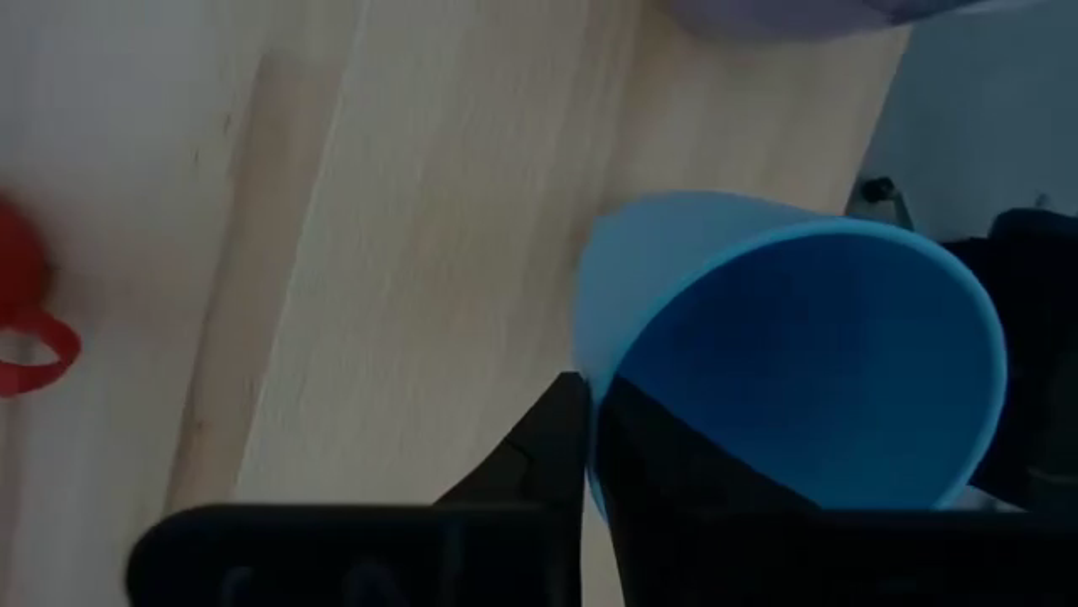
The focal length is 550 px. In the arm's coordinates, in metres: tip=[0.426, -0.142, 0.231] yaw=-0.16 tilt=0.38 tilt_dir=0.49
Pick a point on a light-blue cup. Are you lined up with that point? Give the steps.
Light-blue cup: pixel (799, 322)
Spot straight below the gripper: (495, 331)
Error right in the image ≈ 0.065 m
Error up in the image ≈ 0.011 m
Image right, in the arm's axes = (cos(yaw), sin(yaw)) = (cos(-0.16), sin(-0.16)) = (0.987, -0.159)
Image up, in the arm's axes = (-sin(yaw), cos(yaw)) = (0.159, 0.987)
Move = error right × image right + error up × image up = 0.065 × (0.987, -0.159) + 0.011 × (0.159, 0.987) = (0.066, 0.001) m
Goal = tip + move = (0.426, -0.142) + (0.066, 0.001) = (0.492, -0.141) m
Distance to move = √(0.066² + 0.001²) = 0.066 m
Lined up (within 0.02 m)? 0.066 ≥ 0.02, so no
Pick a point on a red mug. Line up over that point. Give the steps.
Red mug: pixel (24, 268)
Spot straight below the gripper: (495, 331)
Error right in the image ≈ -0.202 m
Error up in the image ≈ 0.020 m
Image right, in the arm's axes = (cos(yaw), sin(yaw)) = (cos(-0.16), sin(-0.16)) = (0.987, -0.159)
Image up, in the arm's axes = (-sin(yaw), cos(yaw)) = (0.159, 0.987)
Move = error right × image right + error up × image up = -0.202 × (0.987, -0.159) + 0.020 × (0.159, 0.987) = (-0.196, 0.052) m
Goal = tip + move = (0.426, -0.142) + (-0.196, 0.052) = (0.230, -0.090) m
Distance to move = √((-0.196)² + 0.052²) = 0.203 m
Lined up before moving (within 0.02 m)? 0.203 ≥ 0.02, so no
